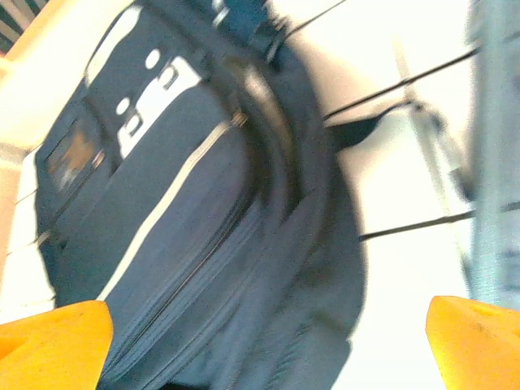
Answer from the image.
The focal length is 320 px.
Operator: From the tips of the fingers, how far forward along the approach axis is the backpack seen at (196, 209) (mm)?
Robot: 113 mm
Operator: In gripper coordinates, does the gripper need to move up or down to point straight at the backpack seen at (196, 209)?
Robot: down
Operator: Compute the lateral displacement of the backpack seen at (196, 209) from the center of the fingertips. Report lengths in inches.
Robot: left 1.7 in
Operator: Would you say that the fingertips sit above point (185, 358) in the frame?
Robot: yes
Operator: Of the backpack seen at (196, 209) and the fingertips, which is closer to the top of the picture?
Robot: the backpack seen at (196, 209)
